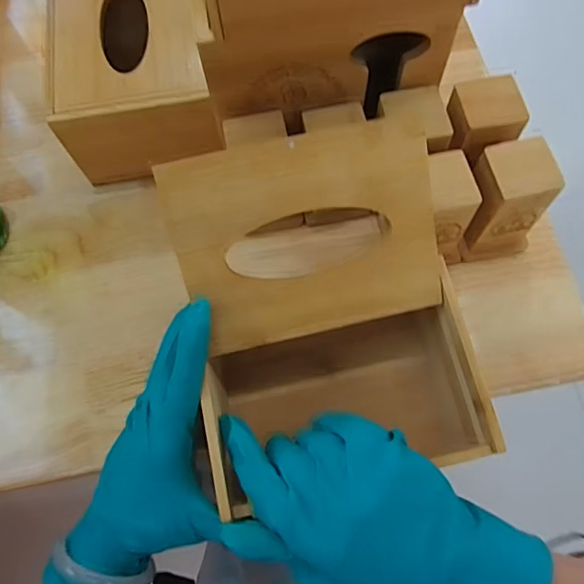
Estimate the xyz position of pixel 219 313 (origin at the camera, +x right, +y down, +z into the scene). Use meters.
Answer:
(-0.042, 0.012, 0.294)

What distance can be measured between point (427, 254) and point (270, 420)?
6.31 inches

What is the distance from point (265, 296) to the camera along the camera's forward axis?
0.30 meters

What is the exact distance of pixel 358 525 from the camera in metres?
0.24

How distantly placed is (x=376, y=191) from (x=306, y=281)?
0.07m

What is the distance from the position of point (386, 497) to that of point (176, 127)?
11.55 inches

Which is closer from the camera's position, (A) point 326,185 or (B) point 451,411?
(A) point 326,185

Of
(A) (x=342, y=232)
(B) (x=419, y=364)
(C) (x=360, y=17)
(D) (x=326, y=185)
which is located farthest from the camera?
(A) (x=342, y=232)

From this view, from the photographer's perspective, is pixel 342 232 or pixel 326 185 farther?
pixel 342 232

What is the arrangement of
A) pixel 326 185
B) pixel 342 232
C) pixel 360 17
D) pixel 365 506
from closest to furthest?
pixel 365 506 → pixel 326 185 → pixel 360 17 → pixel 342 232

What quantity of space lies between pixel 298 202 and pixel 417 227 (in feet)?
0.23

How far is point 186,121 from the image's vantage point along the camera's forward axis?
37.6cm

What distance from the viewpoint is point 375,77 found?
0.38 meters

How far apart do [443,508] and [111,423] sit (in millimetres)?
239

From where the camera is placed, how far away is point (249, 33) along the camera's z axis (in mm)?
302

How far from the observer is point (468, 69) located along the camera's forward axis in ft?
1.64

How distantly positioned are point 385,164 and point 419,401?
165 millimetres

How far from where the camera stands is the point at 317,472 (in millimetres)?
258

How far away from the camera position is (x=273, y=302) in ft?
0.99

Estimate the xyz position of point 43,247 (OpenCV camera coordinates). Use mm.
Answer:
(-205, -37, 418)

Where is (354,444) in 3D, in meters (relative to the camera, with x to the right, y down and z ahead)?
(0.032, 0.079, 0.262)

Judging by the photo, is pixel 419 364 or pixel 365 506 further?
pixel 419 364

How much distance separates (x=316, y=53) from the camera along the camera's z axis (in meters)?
0.33
